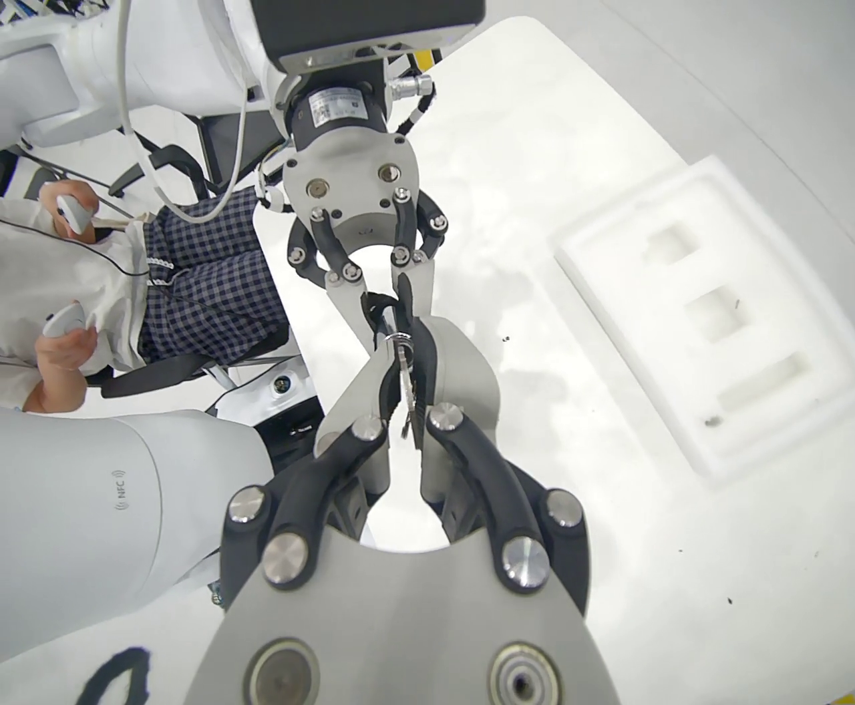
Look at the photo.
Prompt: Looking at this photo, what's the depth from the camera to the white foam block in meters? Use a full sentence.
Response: From where the picture was taken, the white foam block is about 0.321m away.

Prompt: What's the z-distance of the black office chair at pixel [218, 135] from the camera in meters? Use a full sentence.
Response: The black office chair at pixel [218, 135] has a depth from the camera of 1.052m.

